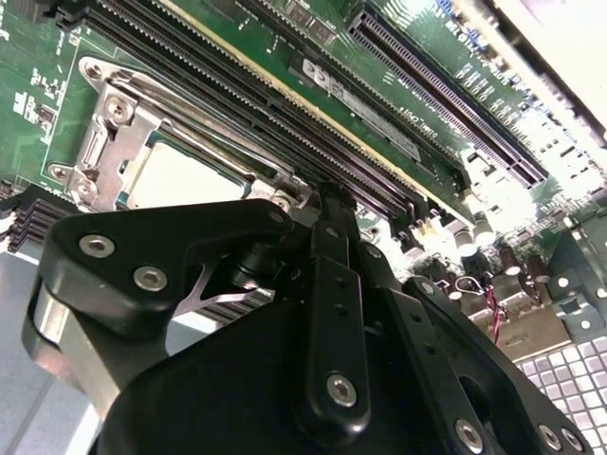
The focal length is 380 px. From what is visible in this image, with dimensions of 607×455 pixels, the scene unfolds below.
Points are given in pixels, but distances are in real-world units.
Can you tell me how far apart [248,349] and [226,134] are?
9.1 cm

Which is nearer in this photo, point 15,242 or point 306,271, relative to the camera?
point 306,271

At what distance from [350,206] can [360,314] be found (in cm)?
7.0

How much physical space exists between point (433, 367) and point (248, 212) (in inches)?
2.46

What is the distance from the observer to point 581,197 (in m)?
0.151

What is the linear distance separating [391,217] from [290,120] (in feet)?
0.195

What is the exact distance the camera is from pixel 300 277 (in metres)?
0.103

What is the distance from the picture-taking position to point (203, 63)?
12.0 centimetres

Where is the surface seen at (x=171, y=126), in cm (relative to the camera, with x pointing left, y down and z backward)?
(4.8, -3.6, -13.6)

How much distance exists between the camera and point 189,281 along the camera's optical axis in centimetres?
9.6

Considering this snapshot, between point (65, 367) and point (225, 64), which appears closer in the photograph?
point (65, 367)

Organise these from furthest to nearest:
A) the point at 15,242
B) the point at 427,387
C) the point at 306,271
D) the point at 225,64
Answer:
the point at 15,242, the point at 225,64, the point at 306,271, the point at 427,387

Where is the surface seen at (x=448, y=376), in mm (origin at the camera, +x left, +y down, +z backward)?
(-30, 31, -77)

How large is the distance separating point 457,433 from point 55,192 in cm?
18.2

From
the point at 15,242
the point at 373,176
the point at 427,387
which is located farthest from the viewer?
the point at 15,242

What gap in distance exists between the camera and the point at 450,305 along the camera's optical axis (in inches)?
4.49

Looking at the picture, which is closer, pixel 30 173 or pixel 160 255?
pixel 160 255

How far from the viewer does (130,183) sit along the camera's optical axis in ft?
0.503

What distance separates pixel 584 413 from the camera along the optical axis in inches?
5.71

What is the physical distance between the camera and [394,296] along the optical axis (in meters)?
0.097

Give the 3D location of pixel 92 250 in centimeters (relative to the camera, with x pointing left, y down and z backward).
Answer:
(4.1, 0.5, -7.2)

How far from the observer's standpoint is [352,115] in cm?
10.8

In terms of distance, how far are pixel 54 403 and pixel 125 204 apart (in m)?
0.096
